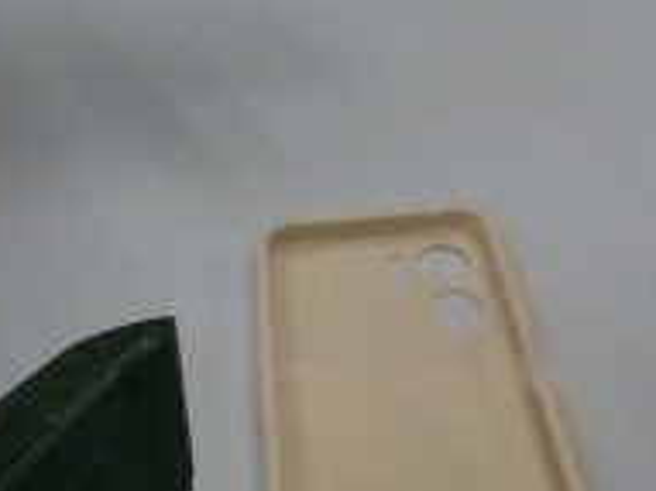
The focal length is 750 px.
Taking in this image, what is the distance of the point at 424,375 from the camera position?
21.9 centimetres

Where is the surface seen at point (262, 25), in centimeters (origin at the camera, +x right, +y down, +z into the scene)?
(-2.9, -10.4, 37.4)

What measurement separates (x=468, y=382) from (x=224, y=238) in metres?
0.100

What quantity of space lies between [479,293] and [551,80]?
14.1 centimetres

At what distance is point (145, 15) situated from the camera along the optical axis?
1.252ft

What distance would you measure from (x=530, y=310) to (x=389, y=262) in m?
0.051

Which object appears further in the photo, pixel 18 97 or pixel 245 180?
pixel 18 97

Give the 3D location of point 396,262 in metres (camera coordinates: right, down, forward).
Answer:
(0.024, 0.006, 0.255)

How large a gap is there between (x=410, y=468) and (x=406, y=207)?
0.350ft

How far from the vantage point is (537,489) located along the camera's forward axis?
191 millimetres

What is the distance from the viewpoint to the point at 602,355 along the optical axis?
22.1 centimetres

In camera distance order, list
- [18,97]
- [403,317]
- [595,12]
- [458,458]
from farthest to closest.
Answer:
[595,12]
[18,97]
[403,317]
[458,458]

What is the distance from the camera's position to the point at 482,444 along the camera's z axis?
0.202m

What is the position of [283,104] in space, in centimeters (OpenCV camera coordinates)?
(-1.7, -5.8, 32.5)

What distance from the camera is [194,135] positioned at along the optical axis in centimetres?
31.0

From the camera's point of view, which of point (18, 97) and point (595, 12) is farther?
point (595, 12)

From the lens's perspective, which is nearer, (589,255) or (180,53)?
(589,255)

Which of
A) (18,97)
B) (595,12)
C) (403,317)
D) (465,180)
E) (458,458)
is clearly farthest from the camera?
(595,12)

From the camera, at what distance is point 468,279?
24.7 cm

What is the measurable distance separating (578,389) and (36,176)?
0.208 m

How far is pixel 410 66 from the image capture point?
1.137ft

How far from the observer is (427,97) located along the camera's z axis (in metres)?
0.328

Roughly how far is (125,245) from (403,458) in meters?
0.123
